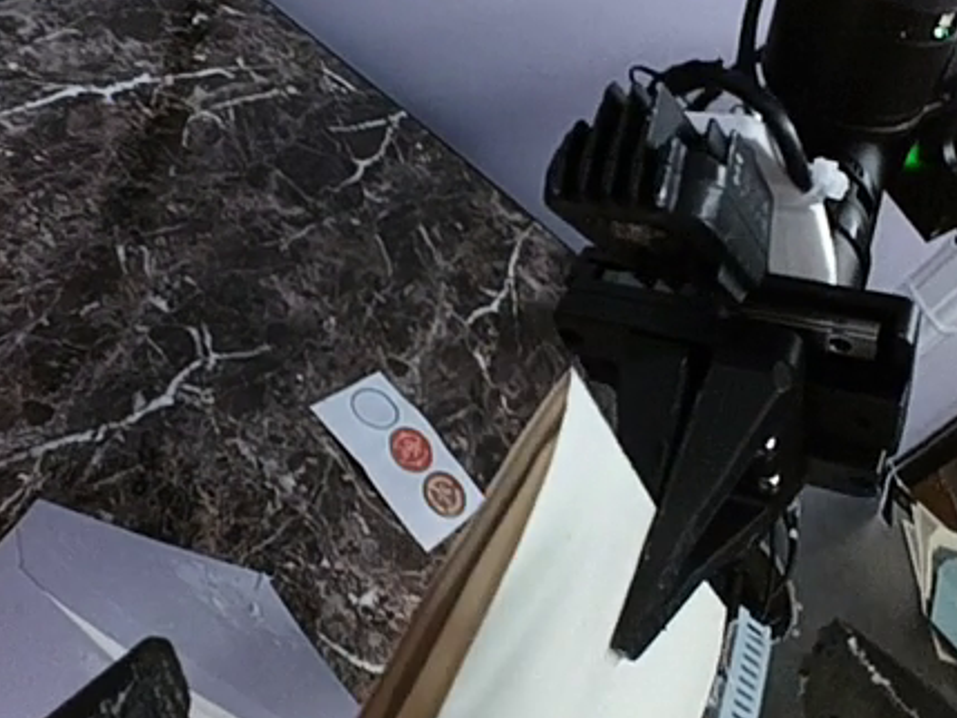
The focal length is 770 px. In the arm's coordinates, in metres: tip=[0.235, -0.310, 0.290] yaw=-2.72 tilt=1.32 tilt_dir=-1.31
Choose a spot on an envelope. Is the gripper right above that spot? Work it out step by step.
Envelope: pixel (70, 587)
Spot straight below the gripper: (466, 698)
Gap right in the image ≈ -0.059 m
Gap up in the image ≈ 0.099 m
Image right, in the arm's axes = (cos(yaw), sin(yaw)) = (cos(-2.72), sin(-2.72)) = (-0.912, -0.409)
Image up, in the arm's axes = (-sin(yaw), cos(yaw)) = (0.409, -0.912)
Move = gap right × image right + gap up × image up = -0.059 × (-0.912, -0.409) + 0.099 × (0.409, -0.912) = (0.094, -0.066) m
New position = tip + move = (0.235, -0.310) + (0.094, -0.066) = (0.329, -0.376) m
Length of the move = √(0.094² + (-0.066)²) = 0.115 m
Lined up (within 0.02 m)? 0.115 ≥ 0.02, so no
